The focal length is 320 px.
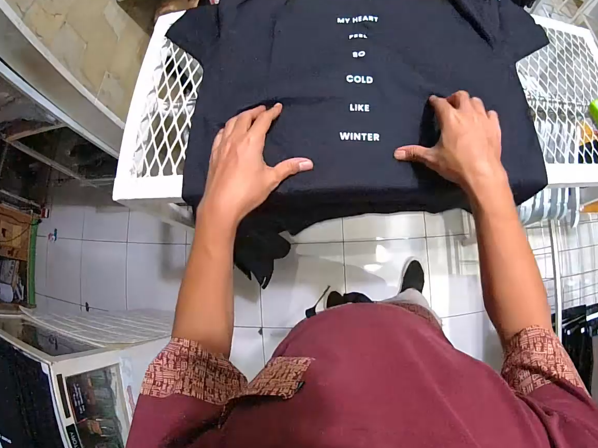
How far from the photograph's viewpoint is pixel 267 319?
57.04 inches

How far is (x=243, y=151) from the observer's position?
1.183 ft

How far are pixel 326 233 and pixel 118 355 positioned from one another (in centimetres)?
103.5

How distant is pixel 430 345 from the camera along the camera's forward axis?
0.321 m

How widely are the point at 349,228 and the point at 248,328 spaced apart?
691 mm

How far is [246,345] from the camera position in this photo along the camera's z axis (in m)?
1.399

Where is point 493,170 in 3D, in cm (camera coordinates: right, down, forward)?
(20.8, -5.5, 29.5)

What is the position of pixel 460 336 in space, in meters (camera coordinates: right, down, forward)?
(0.811, 0.612, 1.438)

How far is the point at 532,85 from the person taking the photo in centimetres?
40.5

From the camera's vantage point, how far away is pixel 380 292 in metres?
1.398

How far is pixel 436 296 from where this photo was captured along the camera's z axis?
139.5 centimetres

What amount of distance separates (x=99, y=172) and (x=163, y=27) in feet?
2.543

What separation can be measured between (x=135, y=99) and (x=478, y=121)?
0.547m

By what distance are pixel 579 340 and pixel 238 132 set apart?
0.985 metres

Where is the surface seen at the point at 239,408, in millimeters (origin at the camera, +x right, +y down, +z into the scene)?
(-62, 171, 258)

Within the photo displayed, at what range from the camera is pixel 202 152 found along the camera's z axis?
0.451m

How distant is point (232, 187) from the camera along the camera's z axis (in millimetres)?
351
